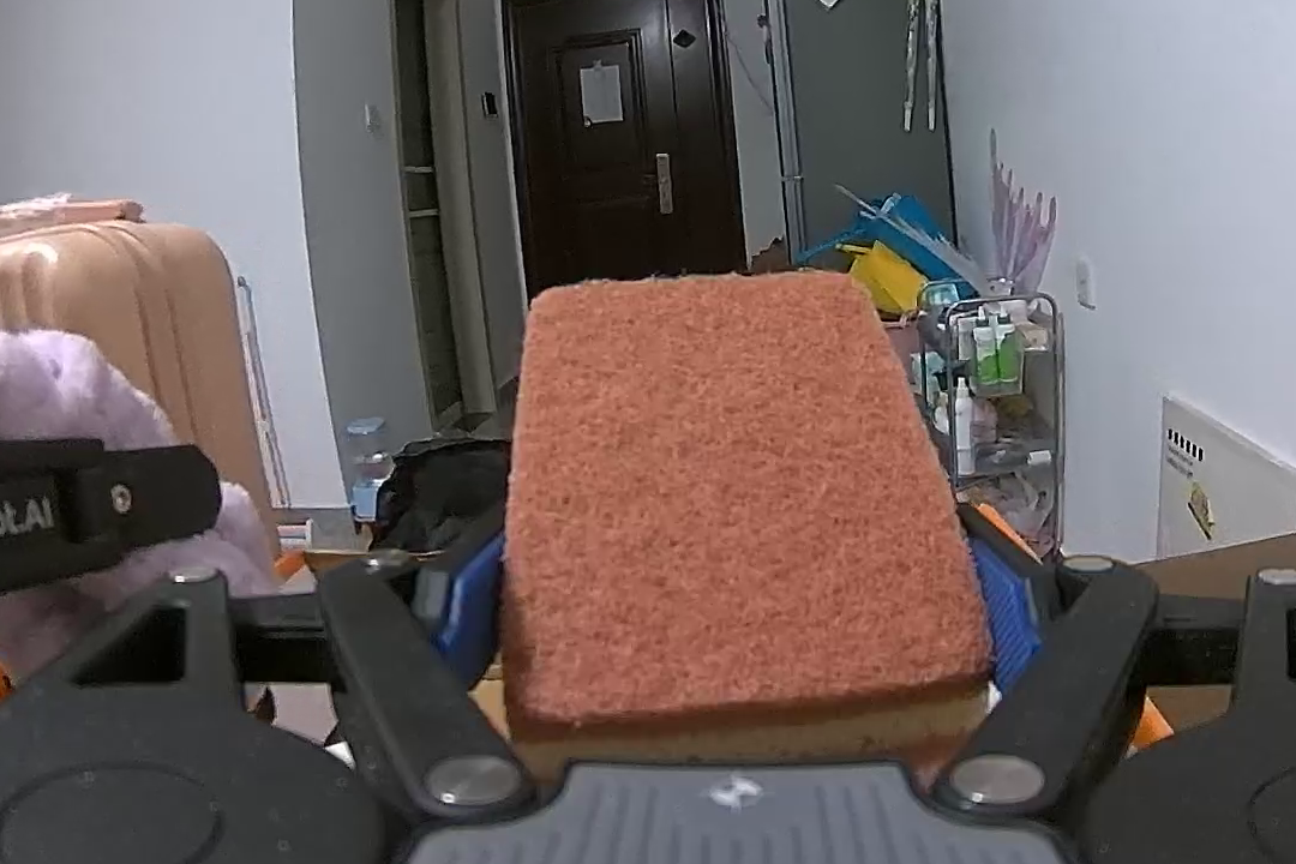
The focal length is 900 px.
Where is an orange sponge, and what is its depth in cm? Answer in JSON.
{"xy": [732, 487], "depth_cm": 12.8}
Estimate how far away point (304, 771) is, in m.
0.053
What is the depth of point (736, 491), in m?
0.127
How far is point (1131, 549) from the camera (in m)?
1.487
